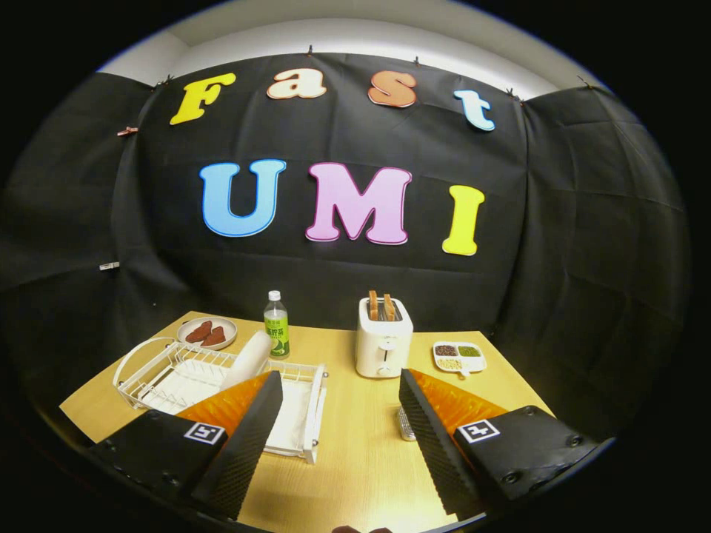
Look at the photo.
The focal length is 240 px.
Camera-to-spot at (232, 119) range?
633mm.

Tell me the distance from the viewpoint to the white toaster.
495mm.

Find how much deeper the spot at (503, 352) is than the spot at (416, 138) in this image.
170mm.

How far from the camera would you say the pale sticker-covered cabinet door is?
No pale sticker-covered cabinet door in view.

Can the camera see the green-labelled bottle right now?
Yes.

